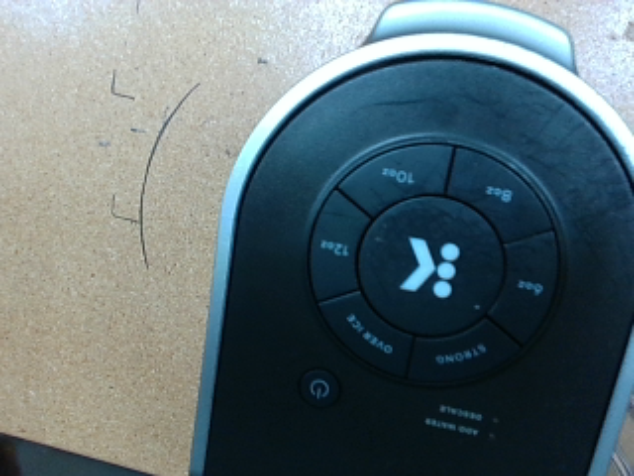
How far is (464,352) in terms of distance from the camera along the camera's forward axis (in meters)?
0.17

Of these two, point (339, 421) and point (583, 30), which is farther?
point (583, 30)

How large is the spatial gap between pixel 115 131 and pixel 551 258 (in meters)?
0.42

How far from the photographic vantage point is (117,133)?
1.618 ft

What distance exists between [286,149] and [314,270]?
3.4 centimetres

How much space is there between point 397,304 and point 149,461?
0.47 m

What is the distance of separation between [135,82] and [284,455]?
1.244 ft

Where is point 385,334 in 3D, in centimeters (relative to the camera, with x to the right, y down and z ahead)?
(1.6, 2.7, 16.8)

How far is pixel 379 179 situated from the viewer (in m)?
0.16

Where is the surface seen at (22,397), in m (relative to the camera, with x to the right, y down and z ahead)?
(-0.281, 0.148, 0.563)

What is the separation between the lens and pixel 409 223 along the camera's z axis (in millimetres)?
161

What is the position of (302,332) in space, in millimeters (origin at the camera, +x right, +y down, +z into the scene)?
(-7, 27, 173)

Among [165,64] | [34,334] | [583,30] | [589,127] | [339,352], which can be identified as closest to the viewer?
[589,127]

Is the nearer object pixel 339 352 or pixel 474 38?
pixel 474 38

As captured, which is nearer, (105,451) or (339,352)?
(339,352)

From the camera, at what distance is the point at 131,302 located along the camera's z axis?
1.721ft

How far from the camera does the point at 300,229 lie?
166mm

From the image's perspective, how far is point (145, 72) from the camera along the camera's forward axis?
1.571 ft

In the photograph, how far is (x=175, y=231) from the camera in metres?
0.50

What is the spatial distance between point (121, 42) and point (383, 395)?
40.2 cm

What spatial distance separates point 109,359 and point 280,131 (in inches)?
17.33

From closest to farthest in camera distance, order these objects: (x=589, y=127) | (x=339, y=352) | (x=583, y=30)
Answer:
1. (x=589, y=127)
2. (x=339, y=352)
3. (x=583, y=30)

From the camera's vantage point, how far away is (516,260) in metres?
0.16
